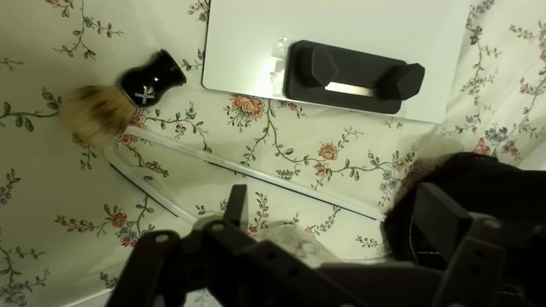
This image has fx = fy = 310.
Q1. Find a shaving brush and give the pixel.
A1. (123, 98)

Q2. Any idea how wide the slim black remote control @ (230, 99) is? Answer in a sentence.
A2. I don't see any slim black remote control in this image.

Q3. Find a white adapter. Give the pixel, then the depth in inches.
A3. I don't see any white adapter in this image.

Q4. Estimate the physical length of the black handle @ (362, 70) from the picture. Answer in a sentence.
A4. The span of the black handle @ (362, 70) along its longest direction is 5.9 inches.

